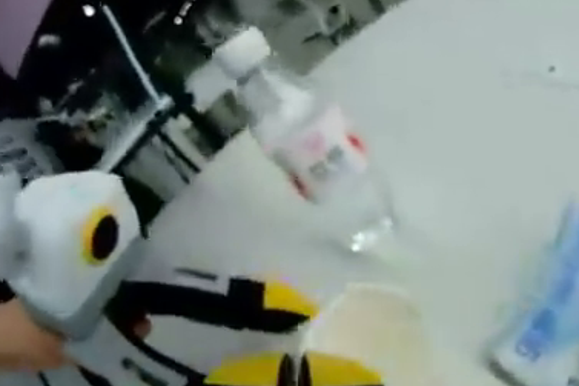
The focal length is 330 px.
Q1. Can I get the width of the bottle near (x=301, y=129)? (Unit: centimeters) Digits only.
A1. 5.0

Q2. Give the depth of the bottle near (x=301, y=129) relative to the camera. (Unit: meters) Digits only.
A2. 0.182

